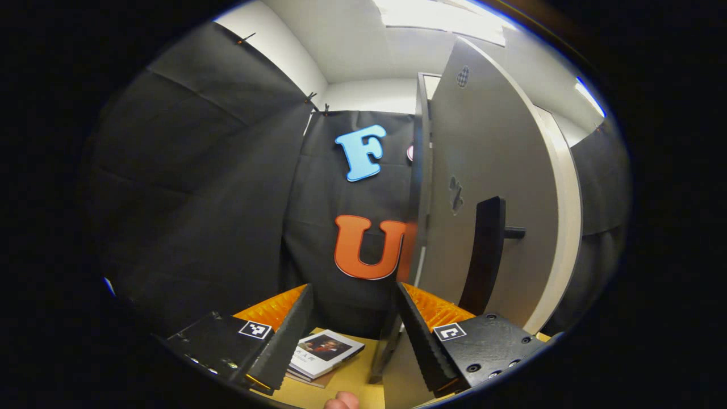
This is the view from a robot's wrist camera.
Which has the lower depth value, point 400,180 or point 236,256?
point 236,256

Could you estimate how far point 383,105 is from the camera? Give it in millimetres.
1420 mm

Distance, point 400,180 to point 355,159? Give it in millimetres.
259 mm

